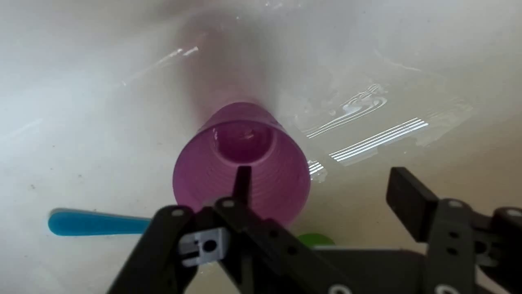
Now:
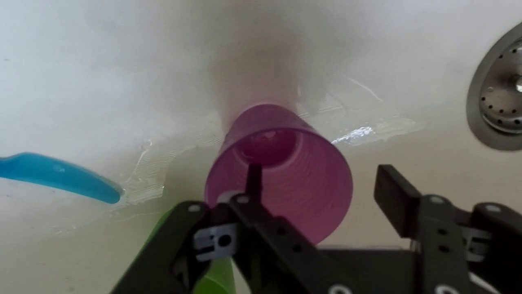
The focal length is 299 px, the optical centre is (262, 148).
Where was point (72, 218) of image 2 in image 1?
hidden
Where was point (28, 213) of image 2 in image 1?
hidden
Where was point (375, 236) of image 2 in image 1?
hidden
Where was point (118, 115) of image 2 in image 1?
hidden
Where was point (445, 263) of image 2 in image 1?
on the gripper
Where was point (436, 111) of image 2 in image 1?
out of view
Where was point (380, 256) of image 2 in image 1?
on the gripper
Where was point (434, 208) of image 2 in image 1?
on the gripper
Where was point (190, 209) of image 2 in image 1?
on the gripper
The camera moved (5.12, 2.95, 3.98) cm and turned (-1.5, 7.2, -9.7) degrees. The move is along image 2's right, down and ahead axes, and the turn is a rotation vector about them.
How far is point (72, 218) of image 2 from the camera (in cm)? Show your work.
Same point in image 1: hidden, so can't triangulate
Estimated depth ≈ 24.0 cm
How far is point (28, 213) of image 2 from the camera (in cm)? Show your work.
Same point in image 1: hidden, so can't triangulate
Estimated depth ≈ 23.4 cm
